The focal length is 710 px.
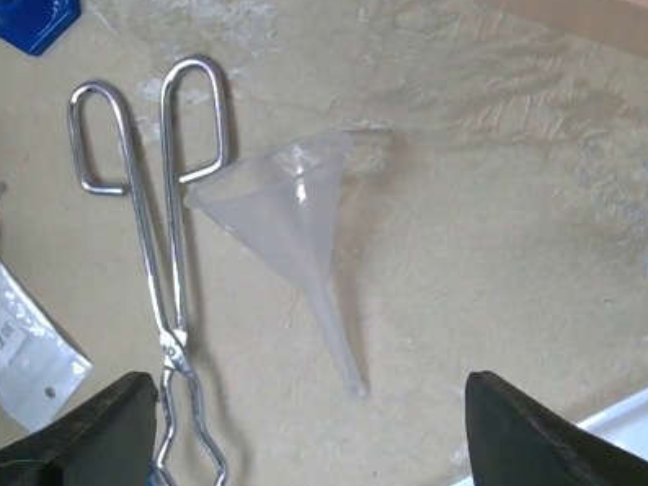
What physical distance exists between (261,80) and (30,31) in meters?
0.109

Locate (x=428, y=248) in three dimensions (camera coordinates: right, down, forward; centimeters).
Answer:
(4.0, 0.3, 27.2)

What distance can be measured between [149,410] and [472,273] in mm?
156

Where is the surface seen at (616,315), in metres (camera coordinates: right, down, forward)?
(0.104, 0.026, 0.251)

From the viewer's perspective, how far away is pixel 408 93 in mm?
267

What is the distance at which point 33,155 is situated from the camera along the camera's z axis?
0.329 m

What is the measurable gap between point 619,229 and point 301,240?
11.7 cm

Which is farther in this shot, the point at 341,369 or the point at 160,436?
the point at 160,436

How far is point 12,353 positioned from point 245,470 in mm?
134

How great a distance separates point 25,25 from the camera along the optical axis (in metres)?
0.313

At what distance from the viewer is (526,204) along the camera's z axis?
258 millimetres

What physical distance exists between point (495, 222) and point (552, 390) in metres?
0.067

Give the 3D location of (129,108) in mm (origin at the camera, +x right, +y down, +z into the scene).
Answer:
(-83, -57, 308)

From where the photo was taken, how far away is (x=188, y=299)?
0.311 m

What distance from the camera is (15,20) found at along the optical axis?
315 millimetres

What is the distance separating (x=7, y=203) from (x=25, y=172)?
20 mm

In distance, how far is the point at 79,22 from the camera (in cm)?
31.1

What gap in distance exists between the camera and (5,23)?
317mm

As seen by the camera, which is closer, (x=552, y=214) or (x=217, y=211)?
(x=552, y=214)

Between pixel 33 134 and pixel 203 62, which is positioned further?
pixel 33 134

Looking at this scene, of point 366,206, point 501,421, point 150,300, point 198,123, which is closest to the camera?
point 501,421

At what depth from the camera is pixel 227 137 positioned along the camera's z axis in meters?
0.291

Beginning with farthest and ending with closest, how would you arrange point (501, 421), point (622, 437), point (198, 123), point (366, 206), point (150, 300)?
1. point (150, 300)
2. point (198, 123)
3. point (366, 206)
4. point (622, 437)
5. point (501, 421)
